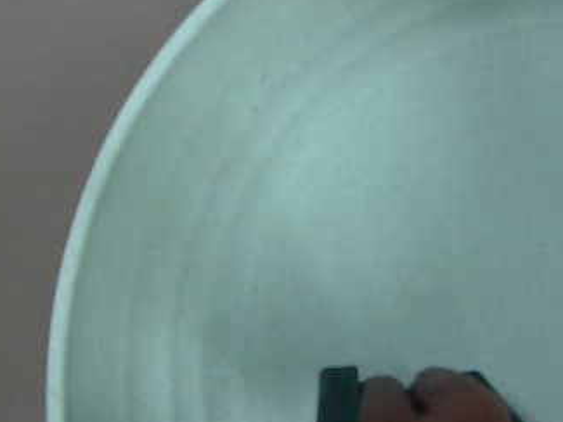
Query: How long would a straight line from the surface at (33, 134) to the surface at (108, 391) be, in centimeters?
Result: My estimate is 6.4 cm.
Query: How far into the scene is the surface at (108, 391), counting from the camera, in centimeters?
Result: Roughly 15.8 cm.
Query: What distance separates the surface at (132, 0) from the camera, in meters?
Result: Somewhere near 0.184 m.
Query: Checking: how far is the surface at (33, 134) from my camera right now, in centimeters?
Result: Roughly 18.7 cm.
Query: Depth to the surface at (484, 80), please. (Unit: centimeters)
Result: 16.3 cm from the camera.
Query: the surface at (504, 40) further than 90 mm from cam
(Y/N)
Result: Y
